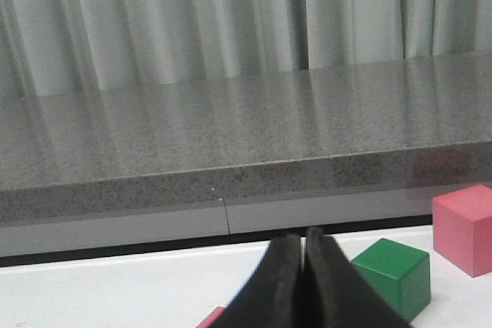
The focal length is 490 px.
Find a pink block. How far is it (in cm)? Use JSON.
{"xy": [478, 221], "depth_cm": 44.7}
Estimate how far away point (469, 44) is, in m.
1.186
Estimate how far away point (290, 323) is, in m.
0.083
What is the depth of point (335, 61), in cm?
117.7
